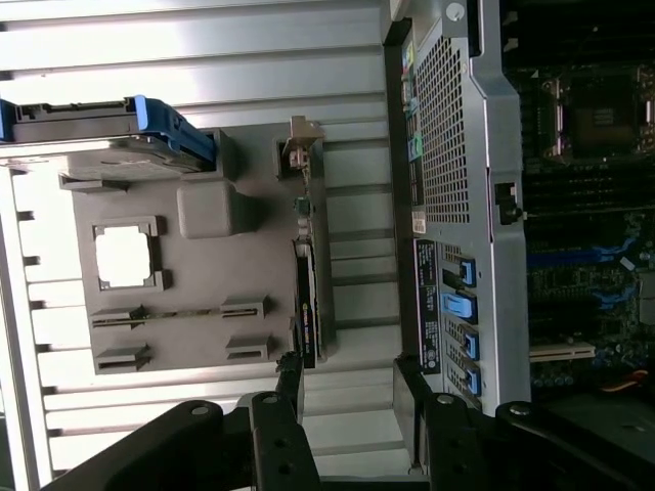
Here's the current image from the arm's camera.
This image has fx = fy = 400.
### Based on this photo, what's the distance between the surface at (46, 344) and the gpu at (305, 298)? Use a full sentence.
distance from the surface at (46, 344) to the gpu at (305, 298) is roughly 26.1 centimetres

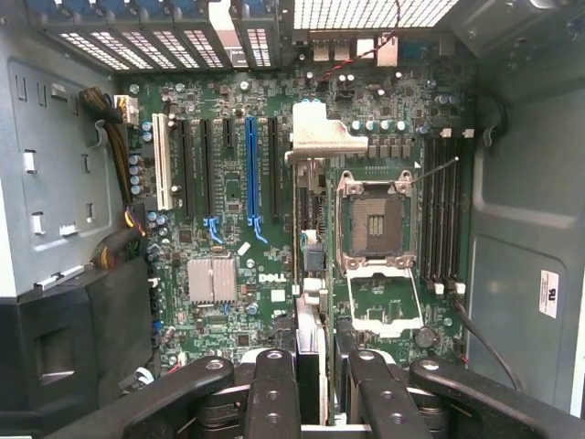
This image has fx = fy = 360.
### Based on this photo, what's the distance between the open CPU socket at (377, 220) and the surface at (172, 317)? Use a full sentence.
distance from the open CPU socket at (377, 220) to the surface at (172, 317) is roughly 22.1 centimetres

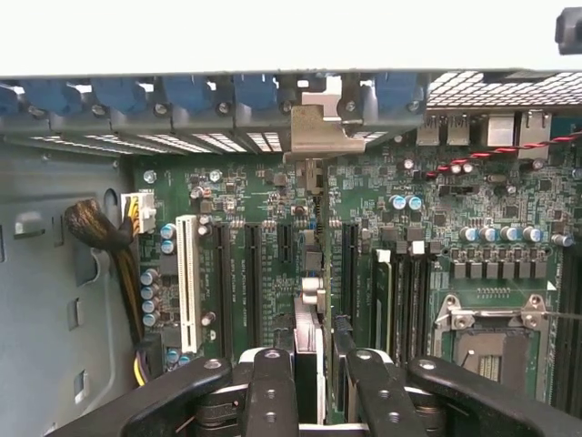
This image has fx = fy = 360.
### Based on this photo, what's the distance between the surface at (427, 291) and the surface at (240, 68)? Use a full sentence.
distance from the surface at (427, 291) to the surface at (240, 68) is roughly 19.9 centimetres

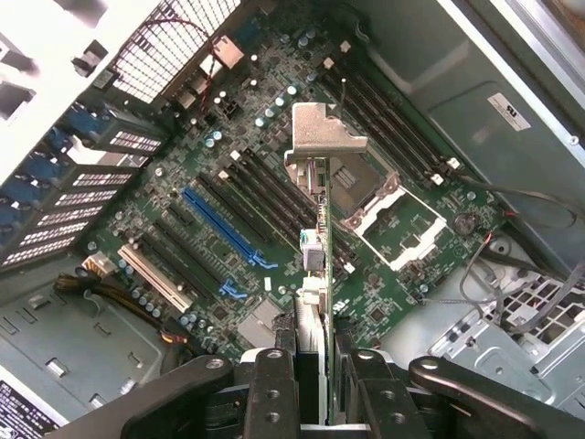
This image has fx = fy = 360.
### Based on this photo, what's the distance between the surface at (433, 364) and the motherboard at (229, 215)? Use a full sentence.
distance from the surface at (433, 364) to the motherboard at (229, 215) is roughly 26.8 centimetres

